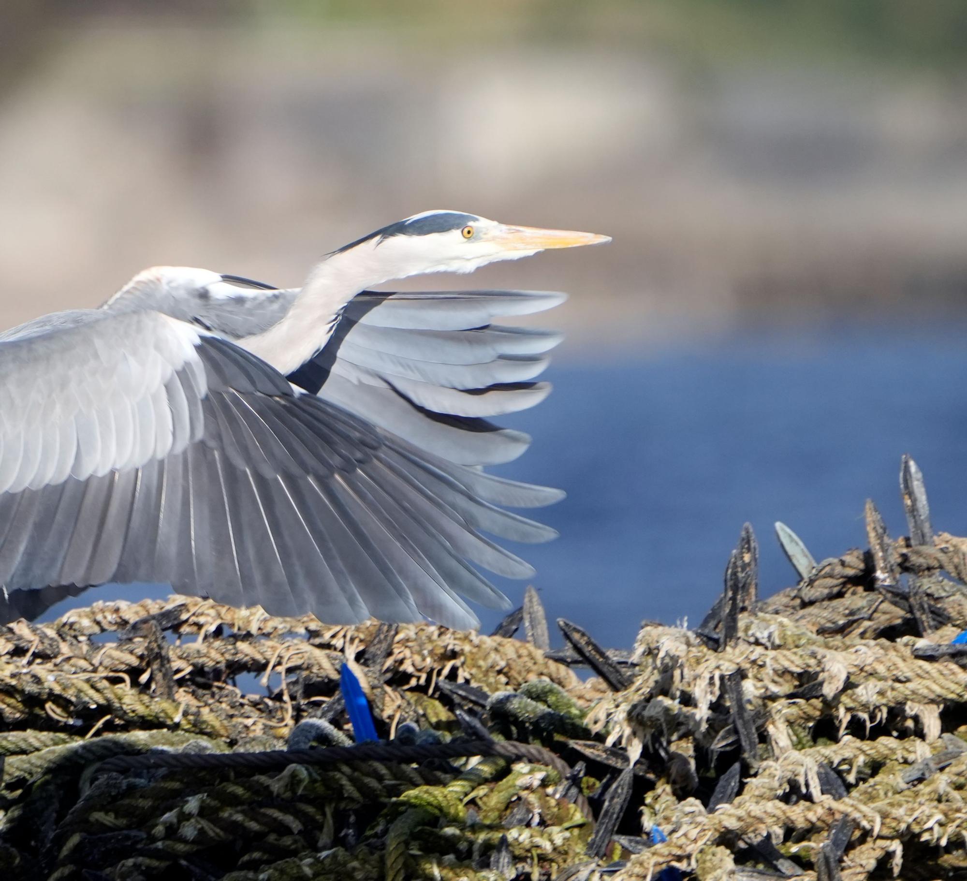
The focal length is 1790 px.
Say the depth of the blue plastic fragment @ (357, 706). Use a full sentence.
Answer: The scene depth at the blue plastic fragment @ (357, 706) is 179 cm.
what depth is the point at (508, 703) at
Use a full sentence.
Answer: Along the camera's viewing axis, the point at (508, 703) is 173 cm out.
What is the depth value of the point at (621, 708)? Use a full sentence.
Answer: Along the camera's viewing axis, the point at (621, 708) is 164 cm out.
